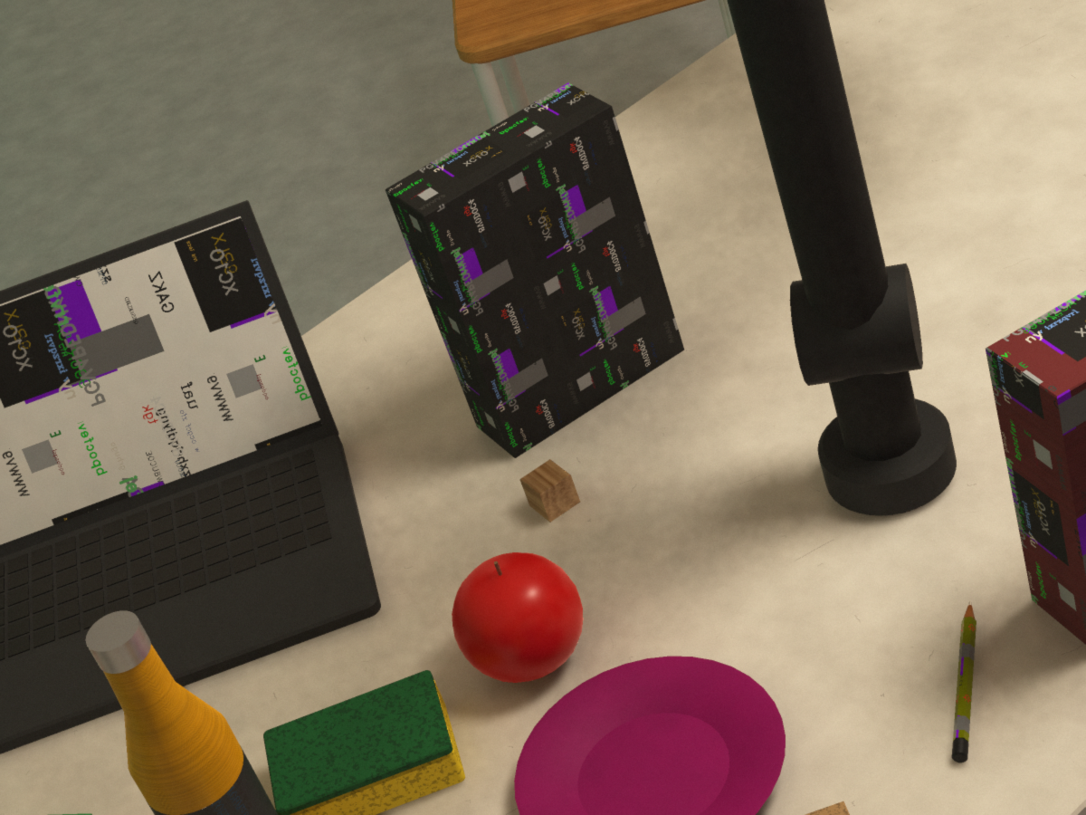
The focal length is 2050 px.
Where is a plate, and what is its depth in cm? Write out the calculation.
Location: (654, 743)
Edges: (529, 735), (785, 735)
Size in the image = 785 − 529 = 256 px
Actual size ≈ 15.9 cm
Depth = focal length × actual size / size in the image = 2050 × 15.9 / 256 = 127.3 cm
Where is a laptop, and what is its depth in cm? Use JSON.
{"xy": [165, 472], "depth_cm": 154.7}
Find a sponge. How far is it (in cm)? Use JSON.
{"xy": [365, 752], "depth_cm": 125.3}
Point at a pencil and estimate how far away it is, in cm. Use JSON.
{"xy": [964, 686], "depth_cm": 119.3}
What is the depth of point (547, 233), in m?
1.419
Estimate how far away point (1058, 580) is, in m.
1.191
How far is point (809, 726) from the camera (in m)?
1.213
